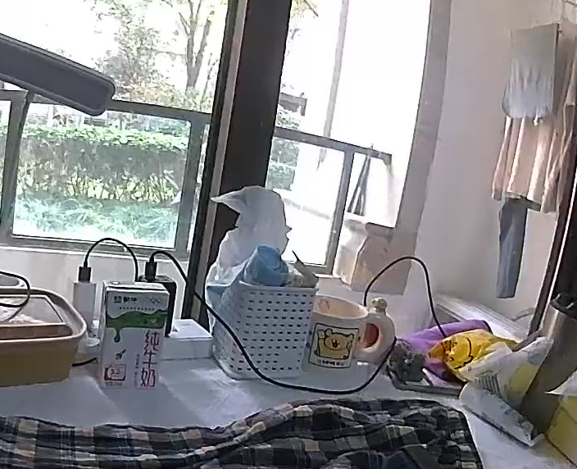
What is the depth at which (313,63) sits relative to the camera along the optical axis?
235.1cm

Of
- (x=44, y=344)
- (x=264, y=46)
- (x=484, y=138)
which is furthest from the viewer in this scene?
(x=484, y=138)

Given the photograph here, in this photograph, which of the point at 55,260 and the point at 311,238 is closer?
the point at 55,260

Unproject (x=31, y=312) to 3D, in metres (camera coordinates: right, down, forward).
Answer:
(-0.258, 0.076, 0.458)

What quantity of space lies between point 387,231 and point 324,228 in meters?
0.309

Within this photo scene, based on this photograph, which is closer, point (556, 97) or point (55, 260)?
point (556, 97)

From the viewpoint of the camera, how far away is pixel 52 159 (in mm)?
1895

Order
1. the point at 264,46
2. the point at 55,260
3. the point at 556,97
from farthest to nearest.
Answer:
the point at 55,260
the point at 556,97
the point at 264,46

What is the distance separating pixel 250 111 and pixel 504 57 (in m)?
1.837

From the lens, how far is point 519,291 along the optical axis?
201.1 cm

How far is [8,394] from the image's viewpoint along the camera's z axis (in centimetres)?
40.0

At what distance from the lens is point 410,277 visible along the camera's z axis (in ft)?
8.127

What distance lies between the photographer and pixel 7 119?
1743 mm

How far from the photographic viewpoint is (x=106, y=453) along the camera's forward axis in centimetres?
34.6

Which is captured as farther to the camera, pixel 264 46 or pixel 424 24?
pixel 424 24

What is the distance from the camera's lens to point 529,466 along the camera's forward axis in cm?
46.1

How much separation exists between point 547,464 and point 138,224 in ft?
6.268

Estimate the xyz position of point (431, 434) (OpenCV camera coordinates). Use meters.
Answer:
(0.143, 0.181, 0.439)

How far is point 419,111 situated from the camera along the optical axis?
7.628 feet

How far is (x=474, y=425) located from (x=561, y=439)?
0.115 m

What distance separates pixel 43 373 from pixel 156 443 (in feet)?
0.484

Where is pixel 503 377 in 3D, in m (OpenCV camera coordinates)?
(0.266, 0.158, 0.553)

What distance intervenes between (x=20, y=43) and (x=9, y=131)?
158.7 centimetres
